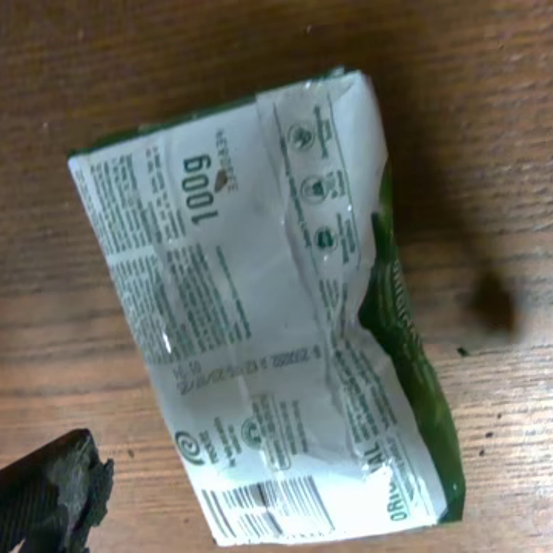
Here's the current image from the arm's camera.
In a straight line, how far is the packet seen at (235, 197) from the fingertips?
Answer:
Measured at the fingertips, my distance to the packet seen at (235, 197) is 52 mm.
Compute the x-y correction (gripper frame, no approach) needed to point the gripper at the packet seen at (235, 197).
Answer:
Aligning the claw with the packet seen at (235, 197) in the gripper frame takes 16 mm left and 49 mm up.
